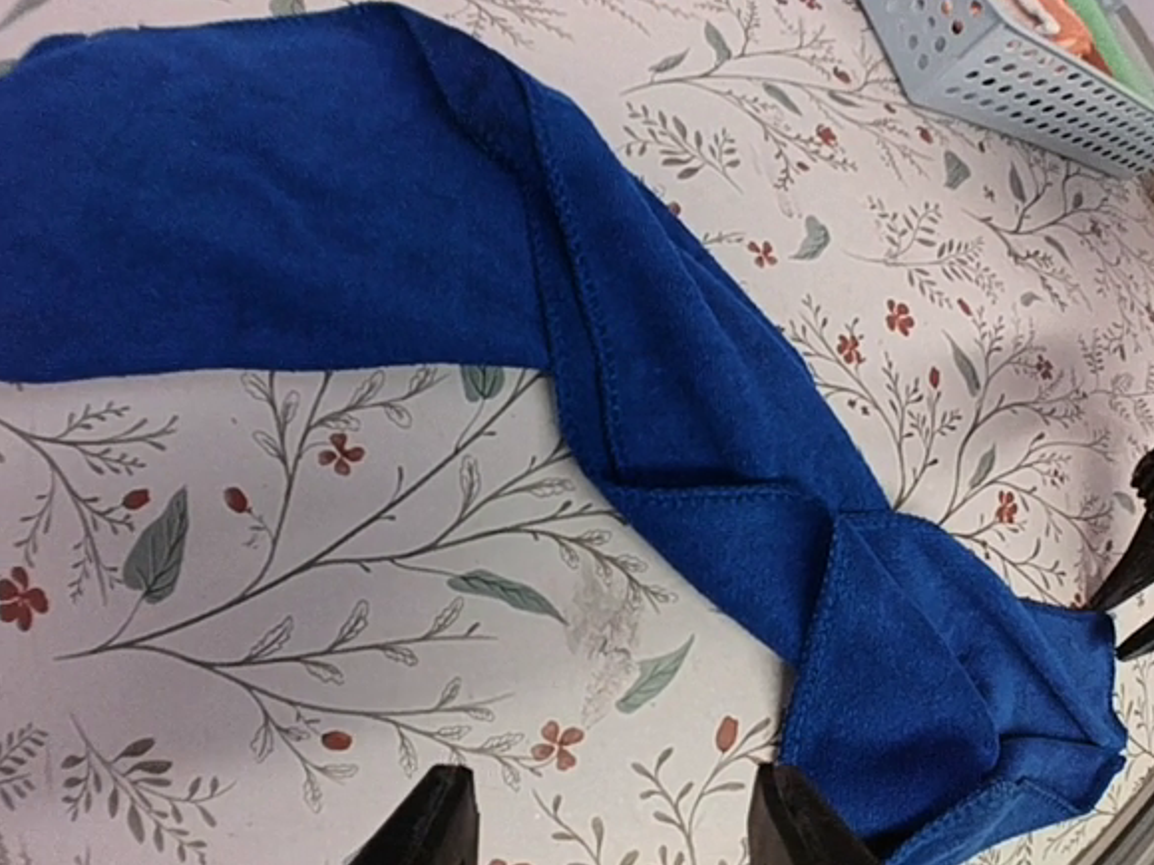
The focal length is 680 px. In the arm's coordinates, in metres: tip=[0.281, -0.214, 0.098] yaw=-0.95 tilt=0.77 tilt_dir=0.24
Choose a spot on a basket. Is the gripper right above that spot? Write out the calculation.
Basket: at (965, 60)
Going straight down, the gripper lands at: (504, 719)
Offset right in the picture: about 0.200 m
Offset up in the picture: about 0.282 m
Picture right, in the arm's axes = (cos(yaw), sin(yaw)) = (cos(-0.95), sin(-0.95)) = (0.582, -0.813)
Picture up, in the arm's axes = (-sin(yaw), cos(yaw)) = (0.813, 0.582)
Move = offset right * picture right + offset up * picture up = 0.200 * (0.582, -0.813) + 0.282 * (0.813, 0.582) = (0.346, 0.002) m
Target = tip + move = (0.281, -0.214) + (0.346, 0.002) = (0.627, -0.212) m
Distance to move = sqrt(0.346^2 + 0.002^2) = 0.346 m
Lined up (within 0.02 m)? 0.346 >= 0.02, so no
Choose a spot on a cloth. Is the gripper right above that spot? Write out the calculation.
Cloth: at (174, 225)
Going straight down, the gripper lands at: (504, 719)
Offset right in the picture: about -0.113 m
Offset up in the picture: about 0.140 m
Picture right, in the arm's axes = (cos(yaw), sin(yaw)) = (cos(-0.95), sin(-0.95)) = (0.582, -0.813)
Picture up, in the arm's axes = (-sin(yaw), cos(yaw)) = (0.813, 0.582)
Move = offset right * picture right + offset up * picture up = -0.113 * (0.582, -0.813) + 0.140 * (0.813, 0.582) = (0.048, 0.173) m
Target = tip + move = (0.281, -0.214) + (0.048, 0.173) = (0.329, -0.041) m
Distance to move = sqrt(0.048^2 + 0.173^2) = 0.180 m
Lined up (within 0.02 m)? 0.180 >= 0.02, so no
